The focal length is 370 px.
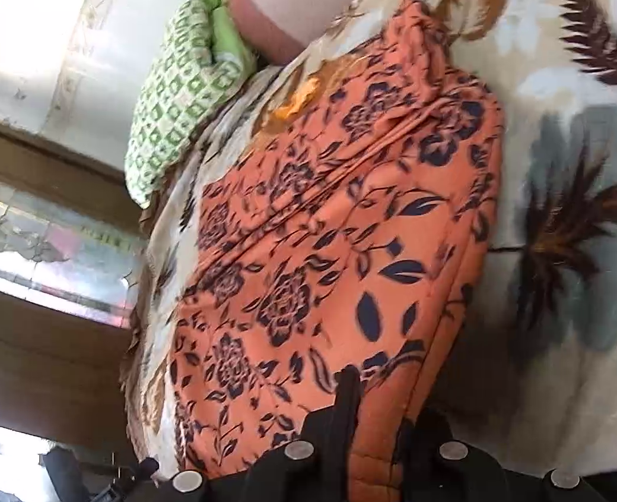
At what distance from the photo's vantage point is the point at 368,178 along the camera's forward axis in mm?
318

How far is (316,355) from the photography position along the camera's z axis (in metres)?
0.269

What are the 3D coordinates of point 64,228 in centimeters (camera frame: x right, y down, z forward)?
(-89.8, -10.1, 111.1)

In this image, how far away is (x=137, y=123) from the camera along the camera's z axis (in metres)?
0.841

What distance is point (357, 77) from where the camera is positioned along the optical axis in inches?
15.30

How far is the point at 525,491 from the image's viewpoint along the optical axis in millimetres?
54

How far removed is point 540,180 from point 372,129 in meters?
0.171

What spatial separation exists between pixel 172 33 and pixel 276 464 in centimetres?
94.6

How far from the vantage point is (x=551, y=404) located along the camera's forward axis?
14.3cm

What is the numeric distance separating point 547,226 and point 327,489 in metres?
0.188

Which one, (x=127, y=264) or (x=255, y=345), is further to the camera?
(x=127, y=264)

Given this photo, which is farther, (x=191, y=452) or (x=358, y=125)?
(x=191, y=452)

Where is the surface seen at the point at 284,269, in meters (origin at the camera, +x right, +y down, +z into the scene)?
(-0.024, 0.018, 0.360)

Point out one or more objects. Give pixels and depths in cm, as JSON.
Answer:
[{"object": "orange floral garment", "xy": [328, 243], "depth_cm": 32.3}]

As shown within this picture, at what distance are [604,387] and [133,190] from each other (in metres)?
1.060

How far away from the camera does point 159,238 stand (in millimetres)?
801

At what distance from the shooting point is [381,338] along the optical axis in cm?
23.2

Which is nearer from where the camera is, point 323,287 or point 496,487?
point 496,487
